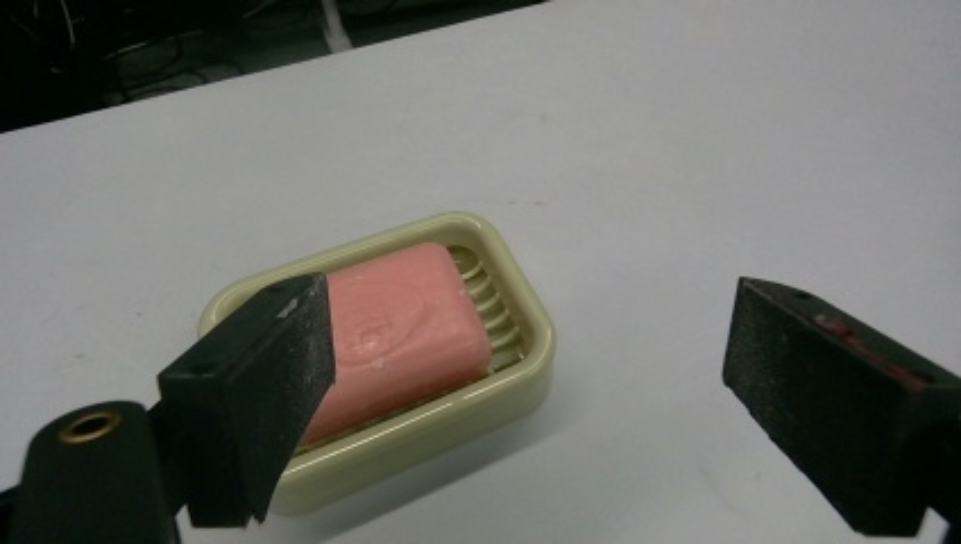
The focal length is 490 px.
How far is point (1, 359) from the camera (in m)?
0.205
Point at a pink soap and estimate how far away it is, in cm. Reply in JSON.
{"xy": [411, 345], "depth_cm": 16.4}
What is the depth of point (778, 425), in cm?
8.0
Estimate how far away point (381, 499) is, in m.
0.177
